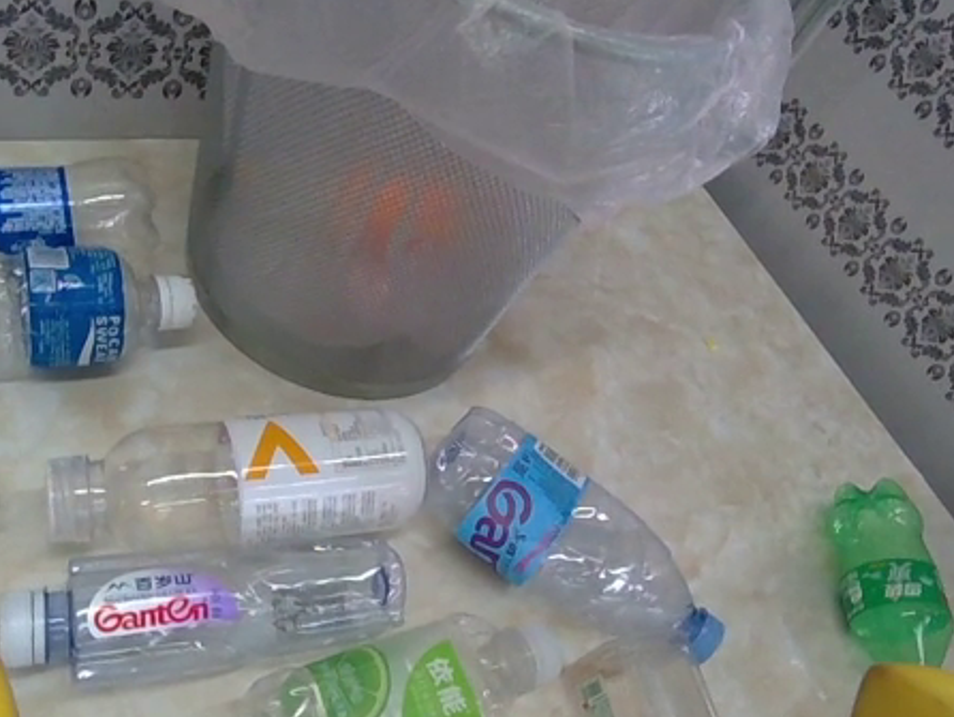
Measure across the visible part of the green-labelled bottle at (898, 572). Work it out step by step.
Physical size ≈ 6.3 cm
Opposite edges: (838, 591), (934, 561)
Apparent size = √((934 − 838)² + (591 − 561)²) = 101 px
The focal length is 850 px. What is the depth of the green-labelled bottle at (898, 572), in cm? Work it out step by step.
Distance from the camera = focal length × physical size / apparent size = 850 × 6.3 / 101 = 53.0 cm
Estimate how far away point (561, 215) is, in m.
0.416
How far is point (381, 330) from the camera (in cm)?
47.9
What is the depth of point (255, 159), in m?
0.417
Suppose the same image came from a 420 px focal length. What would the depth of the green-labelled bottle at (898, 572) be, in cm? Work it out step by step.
Distance from the camera = focal length × physical size / apparent size = 420 × 6.3 / 101 = 26.2 cm
